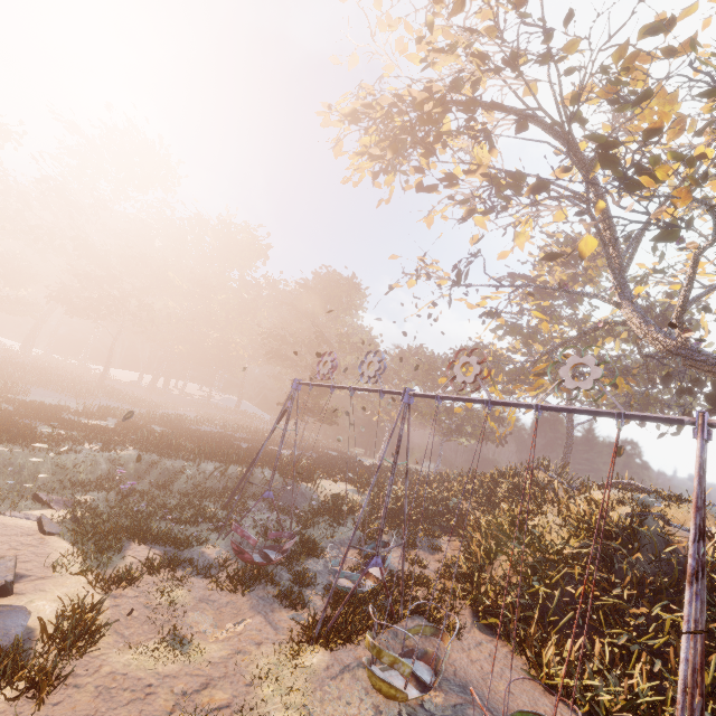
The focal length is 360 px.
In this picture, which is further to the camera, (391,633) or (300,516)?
(300,516)

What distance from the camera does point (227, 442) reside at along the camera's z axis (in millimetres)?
30734

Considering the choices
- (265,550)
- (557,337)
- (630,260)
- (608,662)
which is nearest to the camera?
(608,662)

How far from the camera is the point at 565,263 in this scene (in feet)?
133

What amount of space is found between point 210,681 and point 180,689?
1.68 feet

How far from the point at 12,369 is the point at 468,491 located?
47.5 metres

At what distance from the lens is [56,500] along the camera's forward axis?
1243 centimetres

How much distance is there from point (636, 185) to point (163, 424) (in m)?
37.2

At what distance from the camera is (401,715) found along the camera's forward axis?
22.9ft

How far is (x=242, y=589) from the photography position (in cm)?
979

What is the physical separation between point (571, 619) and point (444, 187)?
67.4 ft

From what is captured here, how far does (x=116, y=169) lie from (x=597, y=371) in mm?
72197

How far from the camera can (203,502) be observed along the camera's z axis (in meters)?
15.2

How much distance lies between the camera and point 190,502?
1561 cm

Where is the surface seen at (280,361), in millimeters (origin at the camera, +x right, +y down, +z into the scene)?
(-12203, 615, 56188)

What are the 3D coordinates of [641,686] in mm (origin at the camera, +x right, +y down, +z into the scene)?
(6245, 7230, 7883)

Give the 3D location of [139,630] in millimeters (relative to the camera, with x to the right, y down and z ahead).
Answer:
(-4577, 5701, 7492)

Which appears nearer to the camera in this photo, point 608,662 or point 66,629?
point 66,629

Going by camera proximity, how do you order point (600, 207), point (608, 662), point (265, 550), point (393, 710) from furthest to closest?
point (600, 207)
point (265, 550)
point (608, 662)
point (393, 710)

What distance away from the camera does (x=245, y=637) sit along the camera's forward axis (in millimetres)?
7750

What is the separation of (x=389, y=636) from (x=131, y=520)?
29.6ft

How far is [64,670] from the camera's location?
5.83 meters

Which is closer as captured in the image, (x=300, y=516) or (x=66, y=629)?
(x=66, y=629)
